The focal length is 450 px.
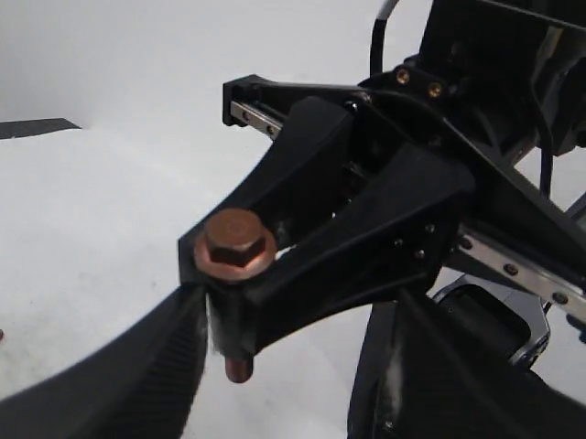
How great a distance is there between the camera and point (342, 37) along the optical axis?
0.668 metres

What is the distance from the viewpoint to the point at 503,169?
0.142 meters

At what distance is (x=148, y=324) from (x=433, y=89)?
0.116 metres

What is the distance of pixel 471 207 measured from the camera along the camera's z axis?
149 mm

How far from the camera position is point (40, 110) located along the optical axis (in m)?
0.851

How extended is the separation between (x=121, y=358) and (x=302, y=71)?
2.183ft

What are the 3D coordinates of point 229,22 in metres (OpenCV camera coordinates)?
(-0.100, -0.277, 0.707)

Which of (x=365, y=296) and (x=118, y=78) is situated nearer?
(x=365, y=296)

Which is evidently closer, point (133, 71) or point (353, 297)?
point (353, 297)

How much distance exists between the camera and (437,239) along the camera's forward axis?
5.60 inches

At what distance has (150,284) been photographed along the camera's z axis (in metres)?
0.509

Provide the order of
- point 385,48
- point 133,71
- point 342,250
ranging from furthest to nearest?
point 133,71 > point 385,48 > point 342,250

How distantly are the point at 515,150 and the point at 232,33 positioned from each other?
61.8 centimetres

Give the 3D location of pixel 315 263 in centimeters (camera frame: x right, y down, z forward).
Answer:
(0.5, 1.6, 11.3)

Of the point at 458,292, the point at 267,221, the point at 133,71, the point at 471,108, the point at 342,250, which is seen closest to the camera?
the point at 342,250

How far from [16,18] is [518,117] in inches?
35.16

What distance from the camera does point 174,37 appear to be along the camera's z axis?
74.0 cm

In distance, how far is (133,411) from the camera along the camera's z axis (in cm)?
7.6

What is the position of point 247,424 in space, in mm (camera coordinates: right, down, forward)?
(-40, 193, 391)

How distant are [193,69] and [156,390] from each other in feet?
2.367

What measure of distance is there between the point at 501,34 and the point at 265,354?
403 mm

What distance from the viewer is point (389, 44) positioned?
2.129ft

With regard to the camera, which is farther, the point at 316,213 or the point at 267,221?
the point at 316,213
